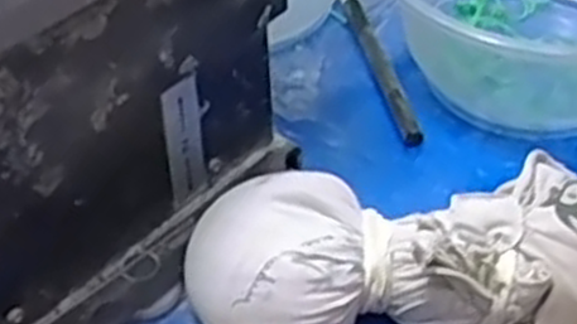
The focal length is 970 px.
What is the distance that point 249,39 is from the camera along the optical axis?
32.1 cm

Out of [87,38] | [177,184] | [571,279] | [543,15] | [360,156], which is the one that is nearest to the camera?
[87,38]

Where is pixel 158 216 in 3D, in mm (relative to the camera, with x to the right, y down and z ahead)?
(-44, 18, 330)

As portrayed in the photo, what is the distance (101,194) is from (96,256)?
0.079 ft

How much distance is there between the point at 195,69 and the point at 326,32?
0.456 feet

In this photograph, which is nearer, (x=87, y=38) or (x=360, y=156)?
(x=87, y=38)

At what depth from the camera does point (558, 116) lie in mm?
374

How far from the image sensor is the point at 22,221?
0.282 metres

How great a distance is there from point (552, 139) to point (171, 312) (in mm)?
163

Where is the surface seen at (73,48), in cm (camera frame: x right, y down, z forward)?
(-5.5, -2.9, 25.9)

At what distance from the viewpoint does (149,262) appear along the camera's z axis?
0.323m

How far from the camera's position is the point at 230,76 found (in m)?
0.327

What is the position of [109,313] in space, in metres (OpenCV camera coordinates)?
(-0.056, 0.048, 0.308)

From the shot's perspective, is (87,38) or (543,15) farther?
(543,15)

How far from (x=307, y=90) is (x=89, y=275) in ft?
0.441

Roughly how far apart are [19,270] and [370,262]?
4.08 inches

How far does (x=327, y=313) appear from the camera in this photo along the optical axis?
28.3 cm

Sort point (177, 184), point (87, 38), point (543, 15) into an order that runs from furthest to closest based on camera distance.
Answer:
point (543, 15)
point (177, 184)
point (87, 38)

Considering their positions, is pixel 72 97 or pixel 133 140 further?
pixel 133 140

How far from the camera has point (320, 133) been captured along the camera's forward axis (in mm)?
386

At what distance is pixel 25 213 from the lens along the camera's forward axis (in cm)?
28.2

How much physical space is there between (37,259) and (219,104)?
0.078 m

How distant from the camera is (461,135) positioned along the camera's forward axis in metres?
0.385
